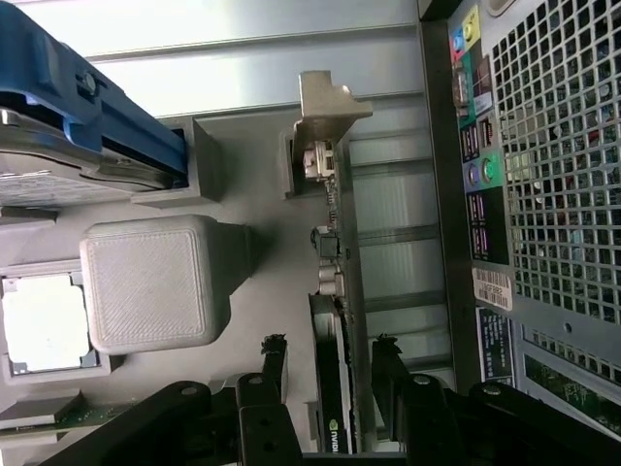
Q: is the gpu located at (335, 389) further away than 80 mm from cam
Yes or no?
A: Yes.
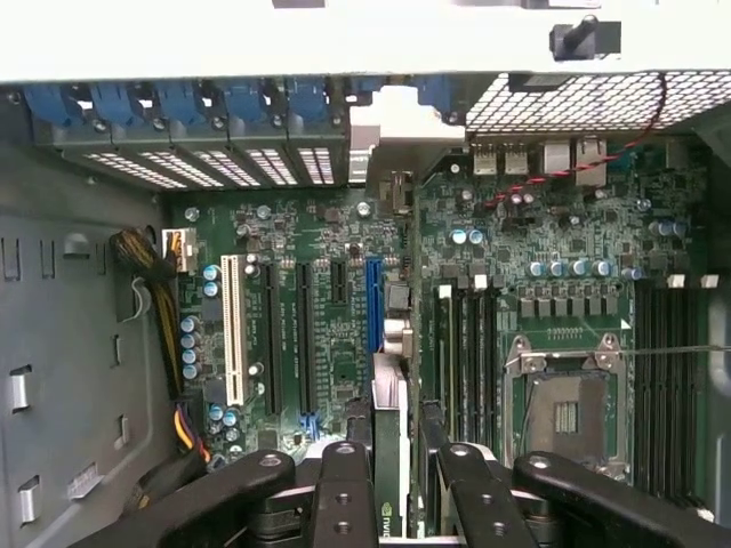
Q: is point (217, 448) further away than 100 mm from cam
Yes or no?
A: Yes.
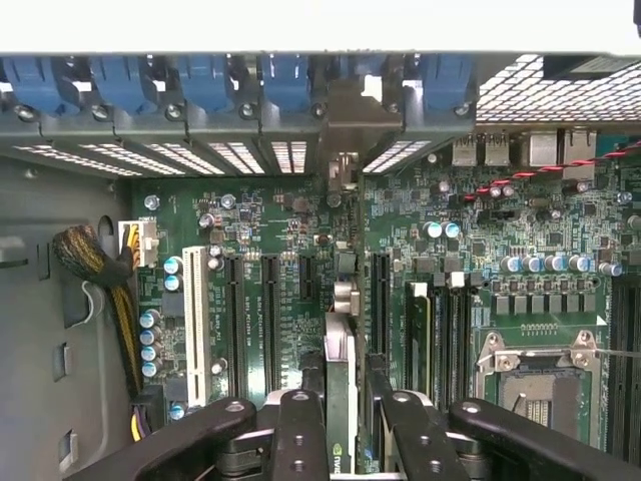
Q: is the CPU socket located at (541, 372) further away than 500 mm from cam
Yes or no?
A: No.
